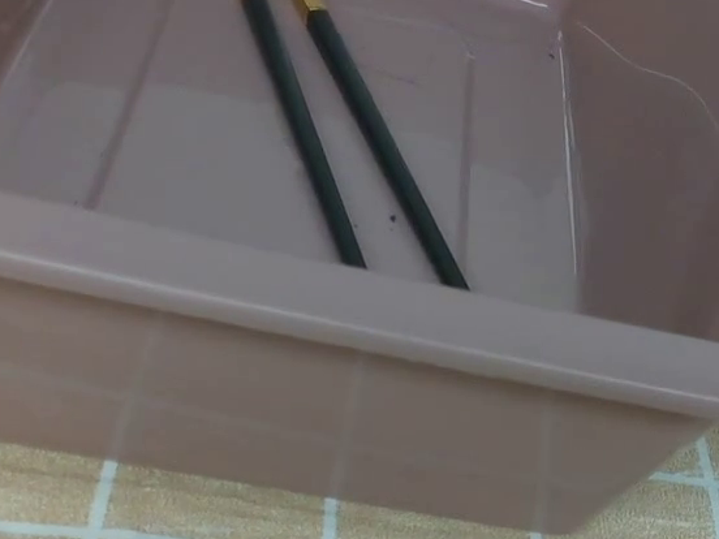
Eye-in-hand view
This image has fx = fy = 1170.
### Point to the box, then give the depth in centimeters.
[353, 324], 18 centimetres

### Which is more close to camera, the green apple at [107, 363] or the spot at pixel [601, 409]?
Not in the image.

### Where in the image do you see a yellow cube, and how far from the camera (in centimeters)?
Not found.

